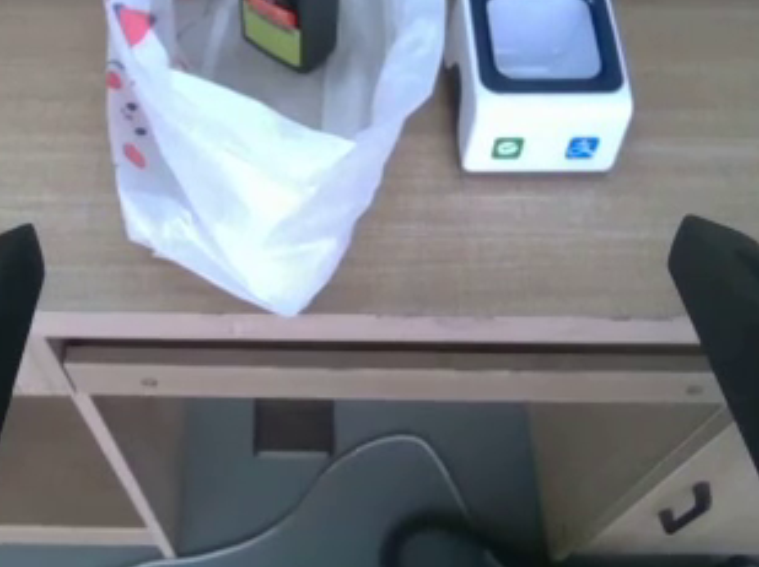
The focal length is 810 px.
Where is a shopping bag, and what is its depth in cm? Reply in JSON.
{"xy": [256, 173], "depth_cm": 36.4}
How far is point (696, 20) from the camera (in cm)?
57.6
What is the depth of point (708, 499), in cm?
79.3
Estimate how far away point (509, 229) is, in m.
0.48
